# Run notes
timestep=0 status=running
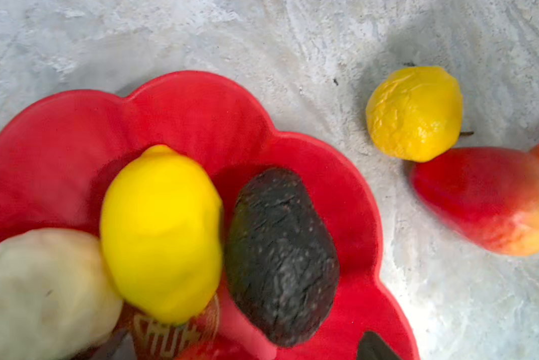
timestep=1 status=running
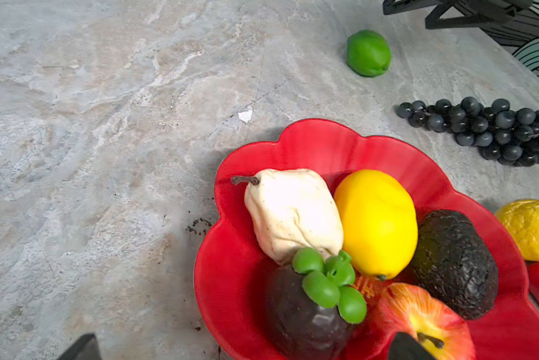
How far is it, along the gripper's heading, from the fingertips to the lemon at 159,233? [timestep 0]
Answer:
~2.7 in
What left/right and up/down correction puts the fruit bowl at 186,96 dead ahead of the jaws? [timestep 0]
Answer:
1.2 in left, 1.0 in up
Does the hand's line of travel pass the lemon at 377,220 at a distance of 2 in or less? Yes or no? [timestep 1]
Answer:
No
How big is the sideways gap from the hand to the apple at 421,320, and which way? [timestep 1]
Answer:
4.1 in right
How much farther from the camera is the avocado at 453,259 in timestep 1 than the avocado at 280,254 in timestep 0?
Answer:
3.1 in
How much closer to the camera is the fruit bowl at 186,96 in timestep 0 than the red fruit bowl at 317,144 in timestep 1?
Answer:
4.5 in
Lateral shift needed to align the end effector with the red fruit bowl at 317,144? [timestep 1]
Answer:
2.8 in right
